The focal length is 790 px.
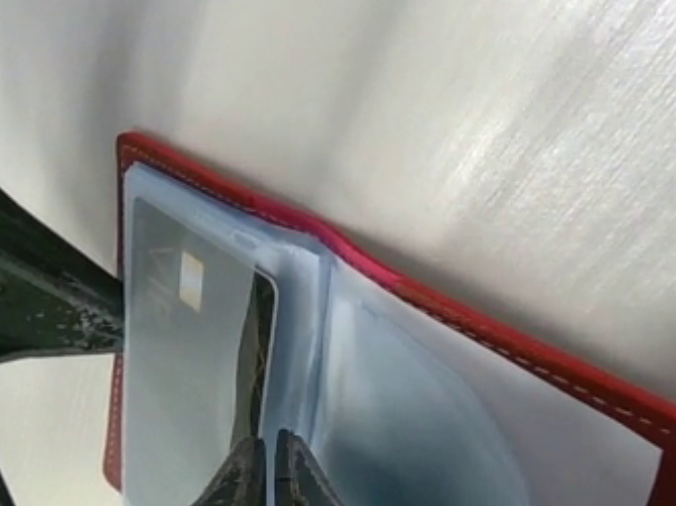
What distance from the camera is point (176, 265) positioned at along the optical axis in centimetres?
16.9

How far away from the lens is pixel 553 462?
0.111m

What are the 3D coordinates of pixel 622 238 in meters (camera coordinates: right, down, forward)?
(0.037, -0.002, 0.105)

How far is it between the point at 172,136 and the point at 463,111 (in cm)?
8.4

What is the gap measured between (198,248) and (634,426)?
9.3cm

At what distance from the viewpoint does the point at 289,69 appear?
150mm

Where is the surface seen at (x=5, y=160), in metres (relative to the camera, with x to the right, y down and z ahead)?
(-0.113, -0.032, 0.267)

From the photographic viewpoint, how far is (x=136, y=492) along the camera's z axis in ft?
0.671

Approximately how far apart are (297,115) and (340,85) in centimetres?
1.3

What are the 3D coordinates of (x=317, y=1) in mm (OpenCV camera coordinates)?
(-4, -43, 143)

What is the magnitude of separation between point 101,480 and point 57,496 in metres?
0.049

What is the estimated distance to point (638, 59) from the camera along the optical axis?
0.101 meters

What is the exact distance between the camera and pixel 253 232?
0.150 meters

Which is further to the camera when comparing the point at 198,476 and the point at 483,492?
the point at 198,476

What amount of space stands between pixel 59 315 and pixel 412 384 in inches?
4.03

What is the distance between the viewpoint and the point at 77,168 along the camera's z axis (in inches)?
8.86

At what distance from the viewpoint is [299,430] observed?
149mm

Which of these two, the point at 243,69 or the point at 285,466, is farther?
the point at 243,69

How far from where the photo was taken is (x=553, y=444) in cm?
11.1

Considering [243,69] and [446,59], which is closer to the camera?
[446,59]

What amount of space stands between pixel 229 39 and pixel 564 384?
0.097 metres

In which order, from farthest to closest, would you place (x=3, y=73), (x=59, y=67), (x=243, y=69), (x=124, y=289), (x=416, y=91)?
(x=3, y=73), (x=59, y=67), (x=124, y=289), (x=243, y=69), (x=416, y=91)

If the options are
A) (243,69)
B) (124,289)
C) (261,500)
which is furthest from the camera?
(124,289)
